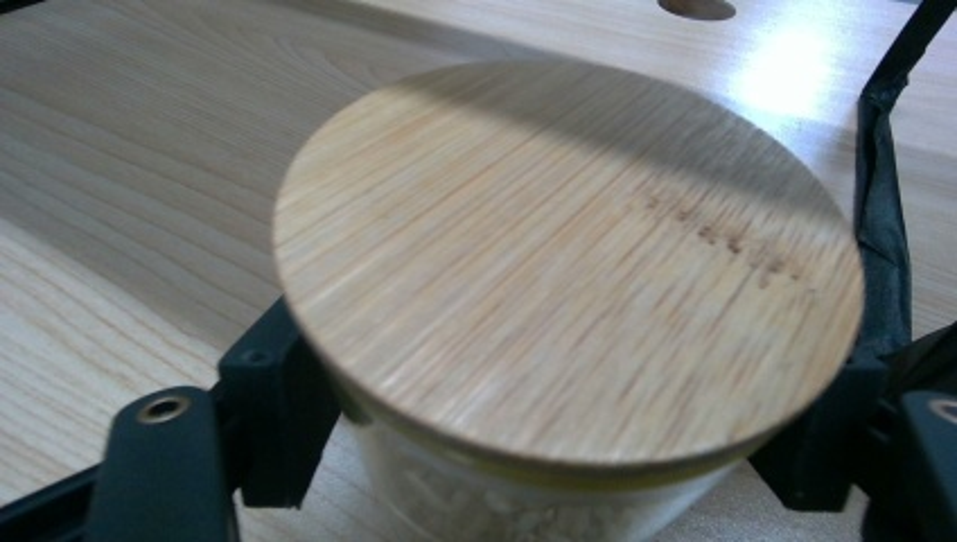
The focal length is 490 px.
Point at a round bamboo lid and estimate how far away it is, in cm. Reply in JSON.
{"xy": [567, 254], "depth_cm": 4.7}
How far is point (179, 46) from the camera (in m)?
0.259
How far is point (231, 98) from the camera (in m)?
0.225
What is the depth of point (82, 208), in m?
0.174
